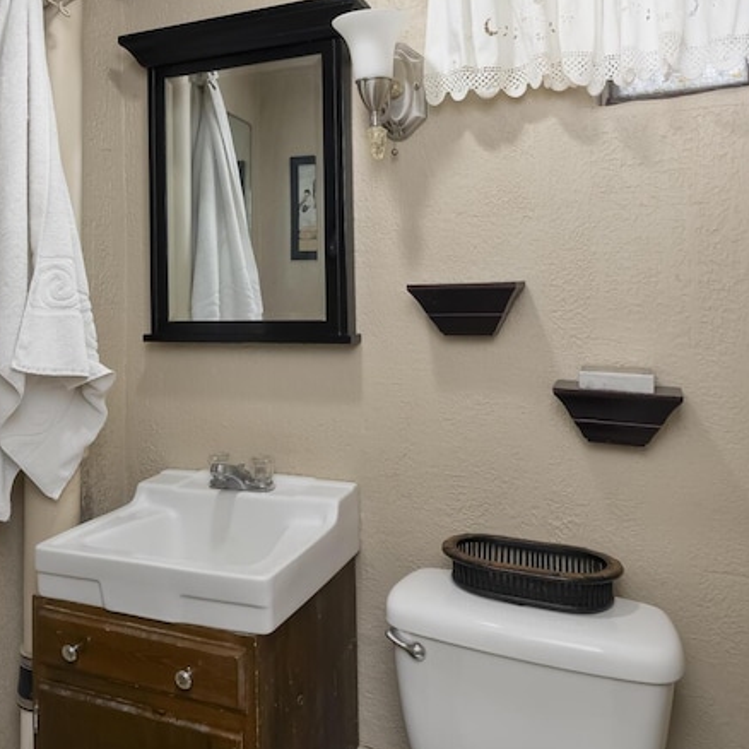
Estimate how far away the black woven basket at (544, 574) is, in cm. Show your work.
Endpoints: (442, 549), (622, 576)
Real size ≈ 34.1 cm
Apparent size = √((622 - 442)² + (576 - 549)²) = 182 px
Focal length ≈ 780 px
Distance from the camera = focal length · real size / apparent size = 780 · 34.1 / 182 = 146.1 cm
